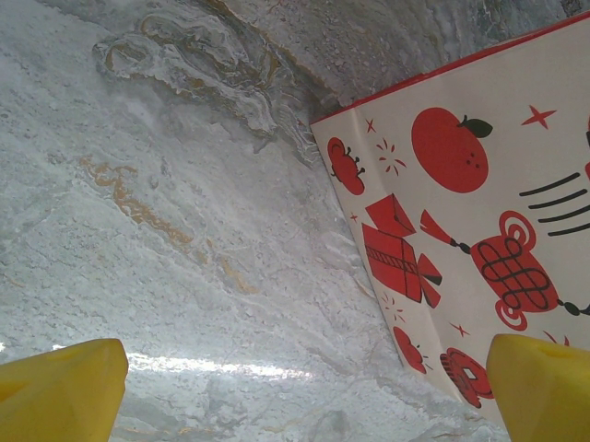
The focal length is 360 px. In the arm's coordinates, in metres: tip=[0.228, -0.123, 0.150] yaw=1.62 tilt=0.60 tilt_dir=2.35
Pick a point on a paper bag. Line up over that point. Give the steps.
Paper bag: pixel (459, 166)
Where the gripper would land: (200, 268)
Gap right in the picture: about 0.089 m
Gap up in the picture: about 0.055 m
Picture right, in the arm's axes = (cos(yaw), sin(yaw)) = (cos(1.62), sin(1.62)) = (-0.049, 0.999)
Picture up, in the arm's axes = (-sin(yaw), cos(yaw)) = (-0.999, -0.049)
Move = gap right * picture right + gap up * picture up = 0.089 * (-0.049, 0.999) + 0.055 * (-0.999, -0.049) = (-0.059, 0.086) m
Target = tip + move = (0.228, -0.123) + (-0.059, 0.086) = (0.169, -0.037) m
Length of the move = sqrt((-0.059)^2 + 0.086^2) = 0.104 m
Lined up before the move (within 0.02 m)? 0.104 >= 0.02, so no
